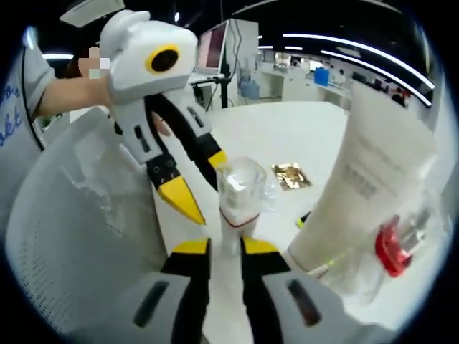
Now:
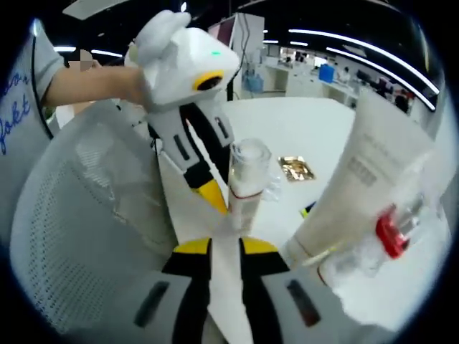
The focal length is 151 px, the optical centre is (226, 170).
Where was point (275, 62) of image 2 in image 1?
[271, 68]
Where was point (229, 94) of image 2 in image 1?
[224, 101]
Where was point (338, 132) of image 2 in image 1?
[335, 136]
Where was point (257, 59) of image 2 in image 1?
[252, 65]
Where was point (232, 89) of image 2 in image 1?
[226, 96]
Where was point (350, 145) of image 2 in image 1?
[345, 151]
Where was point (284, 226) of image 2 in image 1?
[278, 237]
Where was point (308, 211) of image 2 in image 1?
[303, 222]
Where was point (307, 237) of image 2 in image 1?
[301, 250]
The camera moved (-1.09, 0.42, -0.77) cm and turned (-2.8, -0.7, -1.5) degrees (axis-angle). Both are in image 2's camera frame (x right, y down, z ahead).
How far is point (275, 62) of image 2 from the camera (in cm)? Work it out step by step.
Match in image 1: (271, 68)
Lens distortion: too large to triangulate
Estimated depth ≈ 272.6 cm
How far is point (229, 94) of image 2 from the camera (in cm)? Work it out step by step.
Match in image 1: (224, 101)
Lens distortion: too large to triangulate
Estimated depth ≈ 72.1 cm
